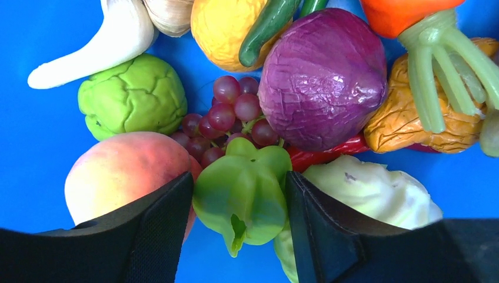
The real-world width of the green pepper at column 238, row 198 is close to 5.9 cm.
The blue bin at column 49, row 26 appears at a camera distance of 14.5 cm.
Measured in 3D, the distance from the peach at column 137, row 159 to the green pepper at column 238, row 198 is 5.6 cm.
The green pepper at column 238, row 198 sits 12.3 cm from the camera.
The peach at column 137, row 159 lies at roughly 13.1 cm from the camera.
